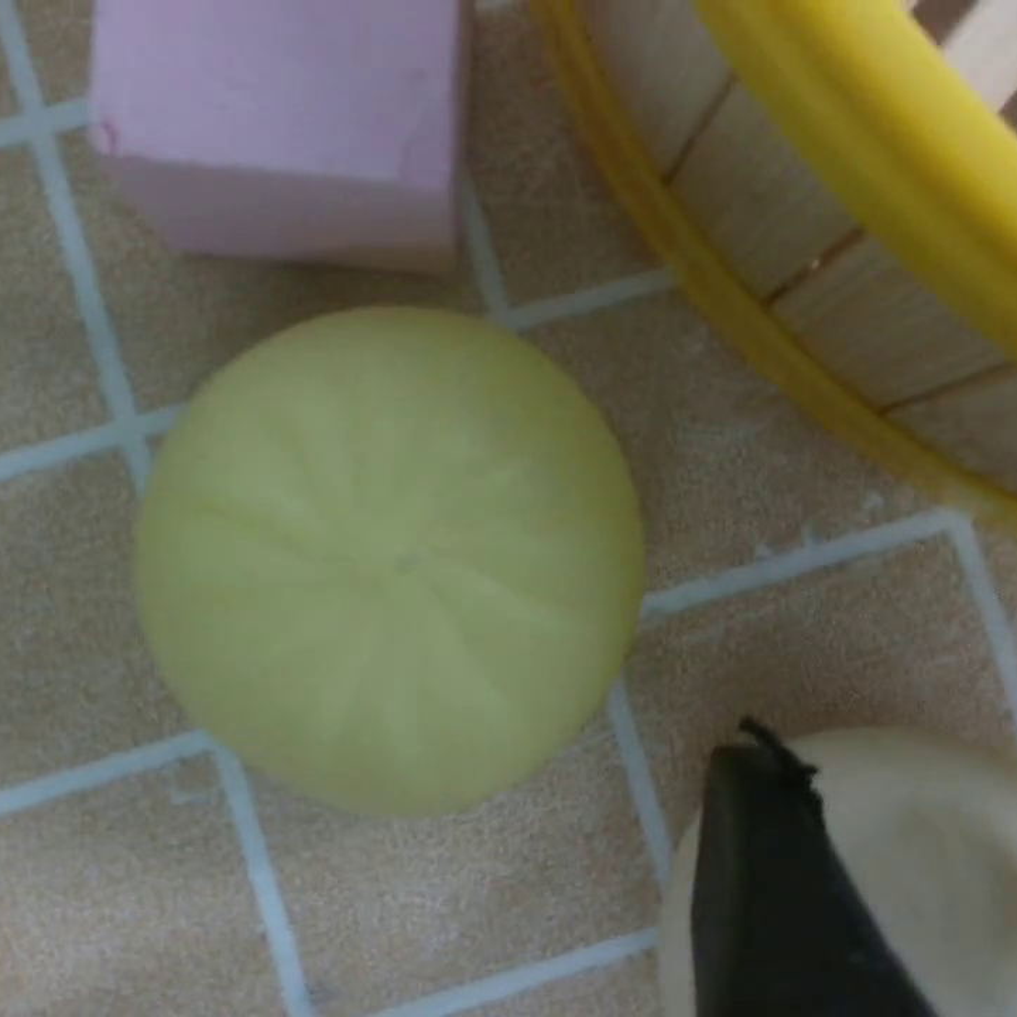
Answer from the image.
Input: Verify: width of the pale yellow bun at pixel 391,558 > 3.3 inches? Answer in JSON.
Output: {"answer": false}
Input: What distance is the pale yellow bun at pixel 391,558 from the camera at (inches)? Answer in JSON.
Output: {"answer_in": 4.9}
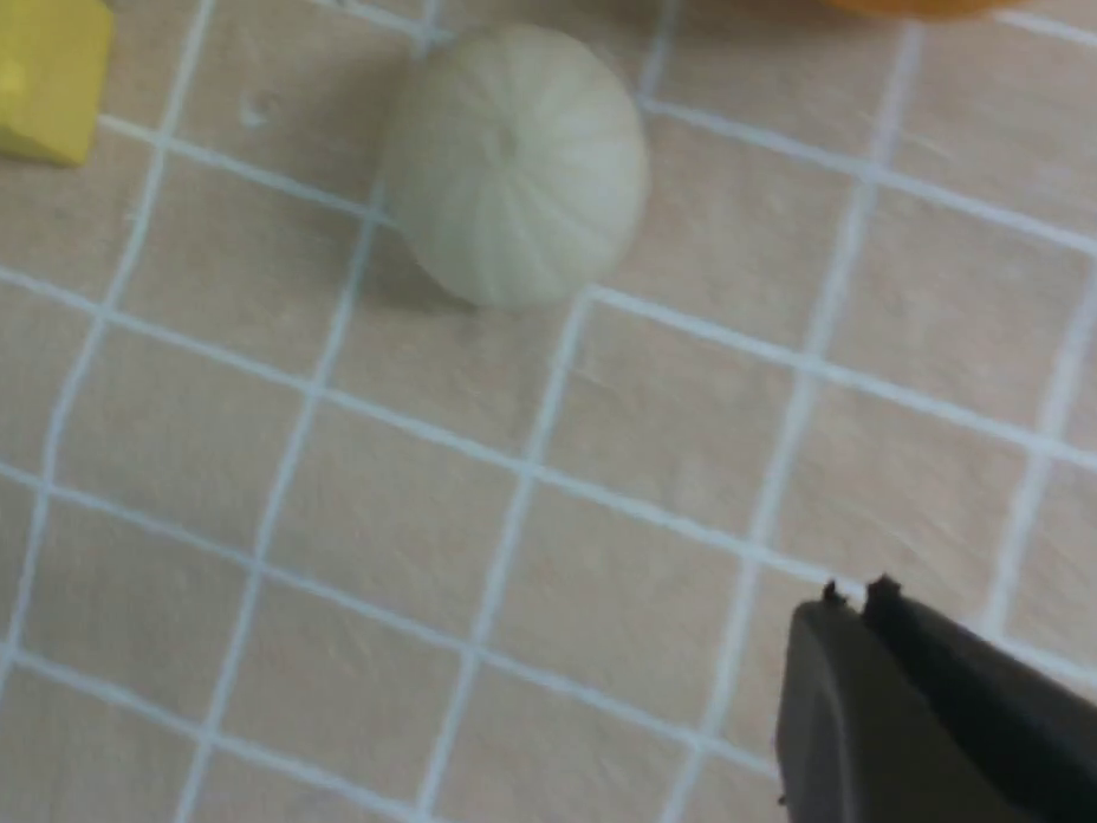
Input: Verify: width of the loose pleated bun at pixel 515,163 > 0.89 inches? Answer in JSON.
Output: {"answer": true}
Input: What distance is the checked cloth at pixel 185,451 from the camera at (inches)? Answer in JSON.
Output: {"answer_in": 8.9}
